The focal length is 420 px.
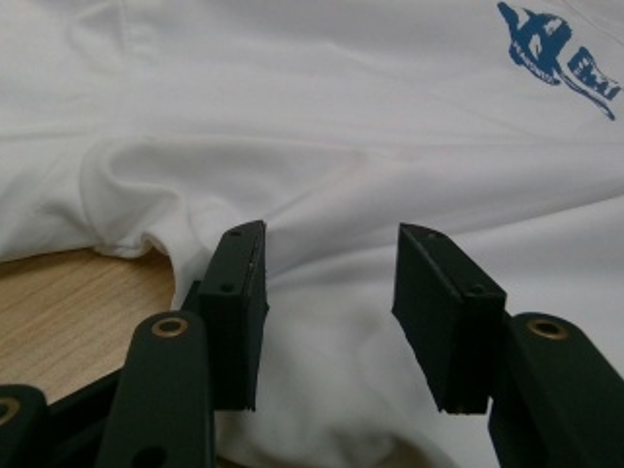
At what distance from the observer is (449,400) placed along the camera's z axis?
0.074m

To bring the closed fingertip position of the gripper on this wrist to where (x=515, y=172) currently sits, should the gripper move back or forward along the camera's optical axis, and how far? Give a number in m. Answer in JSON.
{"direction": "forward", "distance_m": 0.045}

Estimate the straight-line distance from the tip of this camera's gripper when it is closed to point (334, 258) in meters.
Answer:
0.004

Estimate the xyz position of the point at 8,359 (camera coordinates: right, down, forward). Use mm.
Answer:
(-65, 27, 87)

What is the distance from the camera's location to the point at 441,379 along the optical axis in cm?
7.5

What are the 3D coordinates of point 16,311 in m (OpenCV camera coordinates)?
(-0.067, 0.017, 0.093)

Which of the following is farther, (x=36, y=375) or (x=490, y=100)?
(x=490, y=100)

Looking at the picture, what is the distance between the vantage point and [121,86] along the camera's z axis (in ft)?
0.419

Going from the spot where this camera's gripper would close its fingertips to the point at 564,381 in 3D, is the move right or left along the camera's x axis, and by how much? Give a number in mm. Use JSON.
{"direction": "right", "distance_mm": 28}

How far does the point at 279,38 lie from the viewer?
0.171m

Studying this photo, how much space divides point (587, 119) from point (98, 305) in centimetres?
22.6

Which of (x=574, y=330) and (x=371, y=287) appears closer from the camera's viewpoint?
(x=574, y=330)

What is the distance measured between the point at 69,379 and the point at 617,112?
26.2 cm

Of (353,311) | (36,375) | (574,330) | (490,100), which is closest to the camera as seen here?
(574,330)

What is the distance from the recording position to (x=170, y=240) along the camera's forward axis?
0.094 m

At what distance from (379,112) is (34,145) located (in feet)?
0.396

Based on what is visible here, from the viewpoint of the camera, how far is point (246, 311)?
0.232 ft

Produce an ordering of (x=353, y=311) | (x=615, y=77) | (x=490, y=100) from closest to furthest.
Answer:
(x=353, y=311)
(x=490, y=100)
(x=615, y=77)

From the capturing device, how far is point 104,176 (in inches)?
3.80

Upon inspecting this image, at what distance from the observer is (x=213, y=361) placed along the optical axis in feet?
0.233

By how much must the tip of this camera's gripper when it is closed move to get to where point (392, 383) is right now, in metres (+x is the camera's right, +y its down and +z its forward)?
(0.014, 0.027, -0.016)

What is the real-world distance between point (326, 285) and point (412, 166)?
5.1cm

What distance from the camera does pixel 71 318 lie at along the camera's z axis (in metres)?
0.095

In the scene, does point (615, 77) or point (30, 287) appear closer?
point (30, 287)

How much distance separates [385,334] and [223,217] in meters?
0.051

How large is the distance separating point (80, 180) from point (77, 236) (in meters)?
0.014

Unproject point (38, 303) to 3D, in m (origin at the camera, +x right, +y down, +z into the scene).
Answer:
(-0.064, 0.016, 0.095)
